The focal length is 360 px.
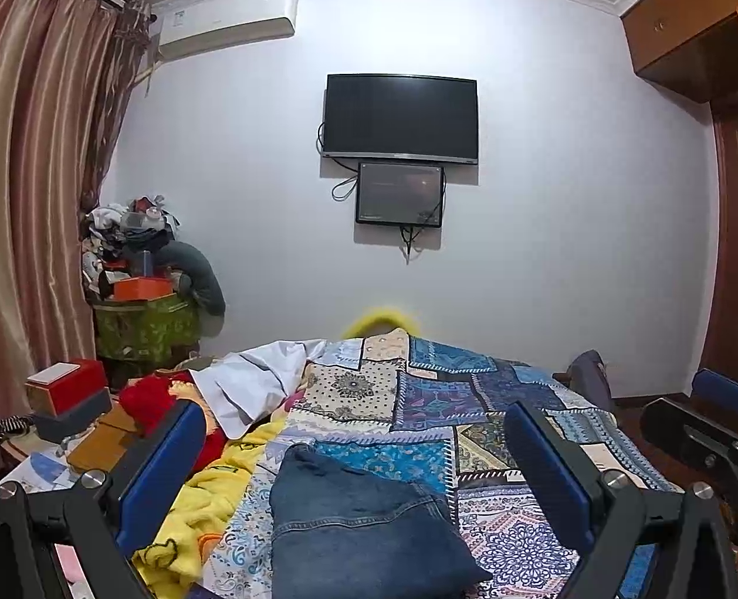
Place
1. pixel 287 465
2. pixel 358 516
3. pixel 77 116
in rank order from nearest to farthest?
pixel 358 516 < pixel 287 465 < pixel 77 116

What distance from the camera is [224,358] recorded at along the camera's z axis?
1004 millimetres

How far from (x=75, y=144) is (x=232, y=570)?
210.6cm

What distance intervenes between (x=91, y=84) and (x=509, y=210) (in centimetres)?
247.3

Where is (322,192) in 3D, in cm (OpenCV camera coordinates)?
(-22.9, -53.9, 174.9)

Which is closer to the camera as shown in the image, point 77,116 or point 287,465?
point 287,465

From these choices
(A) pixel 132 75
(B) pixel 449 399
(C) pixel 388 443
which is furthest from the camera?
(A) pixel 132 75

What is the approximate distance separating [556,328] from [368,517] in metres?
1.700

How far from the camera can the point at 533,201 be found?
5.455 feet

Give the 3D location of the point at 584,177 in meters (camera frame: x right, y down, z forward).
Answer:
(1.164, -0.651, 1.610)

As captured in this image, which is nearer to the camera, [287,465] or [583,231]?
[287,465]

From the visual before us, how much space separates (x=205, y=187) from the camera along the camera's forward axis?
178.4cm

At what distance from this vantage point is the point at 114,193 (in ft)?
5.972

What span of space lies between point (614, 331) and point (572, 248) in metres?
0.572

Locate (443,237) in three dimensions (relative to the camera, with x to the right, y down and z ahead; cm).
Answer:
(37.0, -30.8, 173.9)

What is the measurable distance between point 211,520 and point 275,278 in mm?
1549

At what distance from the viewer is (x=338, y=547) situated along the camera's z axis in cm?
35.1

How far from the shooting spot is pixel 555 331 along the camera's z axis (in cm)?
176.9

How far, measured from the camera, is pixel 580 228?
1660 millimetres

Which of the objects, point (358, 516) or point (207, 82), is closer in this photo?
point (358, 516)

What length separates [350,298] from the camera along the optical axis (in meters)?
1.834

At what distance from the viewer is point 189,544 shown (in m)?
0.314

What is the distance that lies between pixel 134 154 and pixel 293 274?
132.5cm
